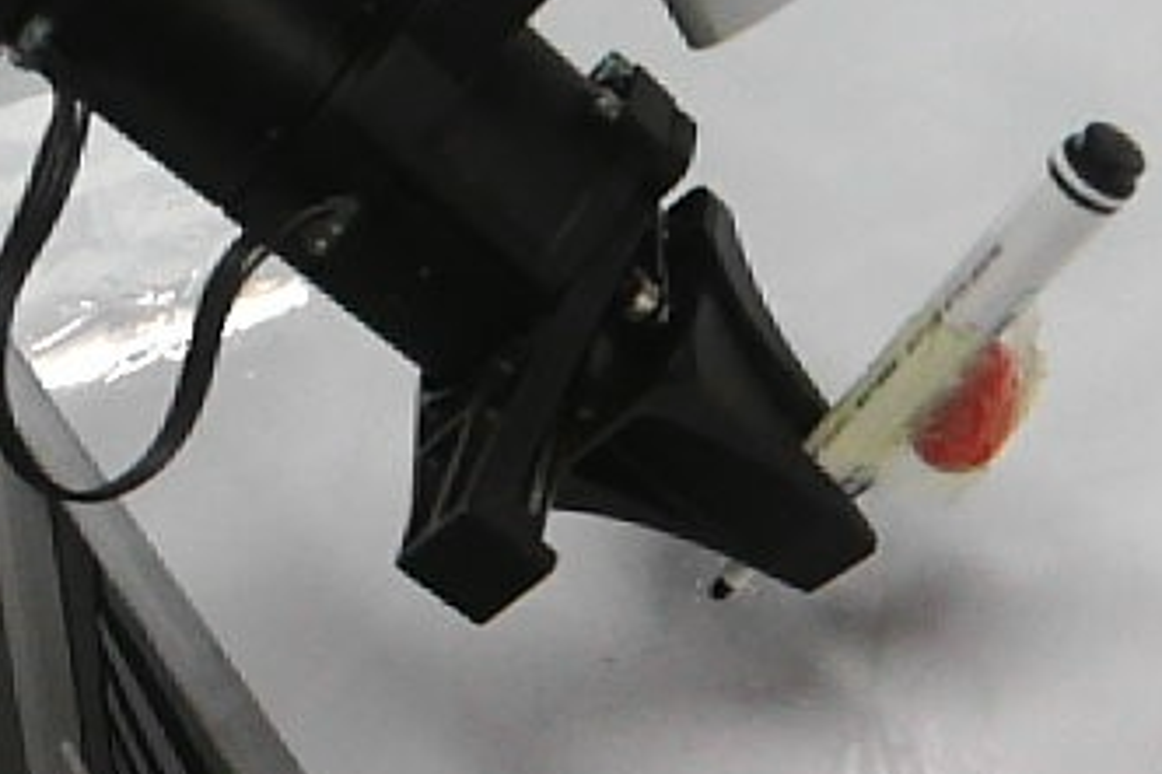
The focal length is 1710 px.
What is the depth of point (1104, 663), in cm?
37.7
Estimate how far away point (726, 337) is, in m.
0.322
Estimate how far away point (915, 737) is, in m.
0.399
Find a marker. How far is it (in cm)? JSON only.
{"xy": [1051, 222], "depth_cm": 29.7}
